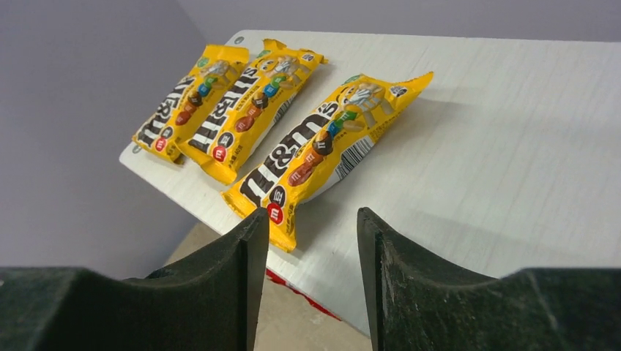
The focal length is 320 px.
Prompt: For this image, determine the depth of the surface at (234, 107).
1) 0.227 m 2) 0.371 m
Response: 1) 0.227 m

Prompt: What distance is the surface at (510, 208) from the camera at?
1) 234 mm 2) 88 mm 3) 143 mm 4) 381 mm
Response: 3) 143 mm

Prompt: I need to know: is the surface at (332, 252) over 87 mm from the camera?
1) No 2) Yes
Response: 2) Yes

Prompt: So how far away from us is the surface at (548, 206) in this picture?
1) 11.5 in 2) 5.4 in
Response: 2) 5.4 in

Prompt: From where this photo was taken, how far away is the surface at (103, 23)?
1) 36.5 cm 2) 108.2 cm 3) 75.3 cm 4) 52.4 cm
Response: 4) 52.4 cm

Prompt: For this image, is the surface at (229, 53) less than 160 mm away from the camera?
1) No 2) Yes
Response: 1) No

